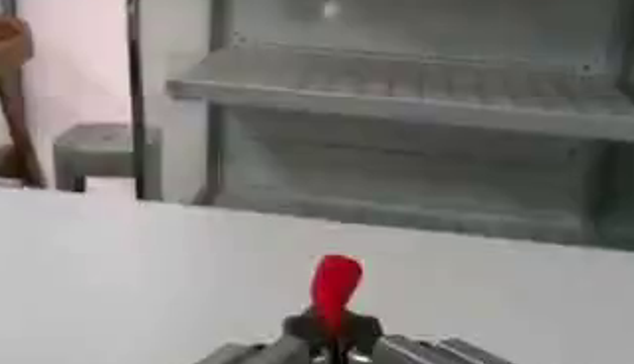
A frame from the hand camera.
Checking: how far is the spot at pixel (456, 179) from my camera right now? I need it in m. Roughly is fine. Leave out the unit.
1.56
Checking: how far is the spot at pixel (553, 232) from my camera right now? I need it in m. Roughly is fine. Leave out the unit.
1.53
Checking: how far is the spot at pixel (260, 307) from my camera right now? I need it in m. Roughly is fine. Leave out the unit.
0.40
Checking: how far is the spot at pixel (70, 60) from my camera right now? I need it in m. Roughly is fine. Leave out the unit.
1.92
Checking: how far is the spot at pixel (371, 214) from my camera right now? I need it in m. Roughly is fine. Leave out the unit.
1.60
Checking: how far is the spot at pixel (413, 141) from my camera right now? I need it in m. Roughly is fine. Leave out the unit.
1.55
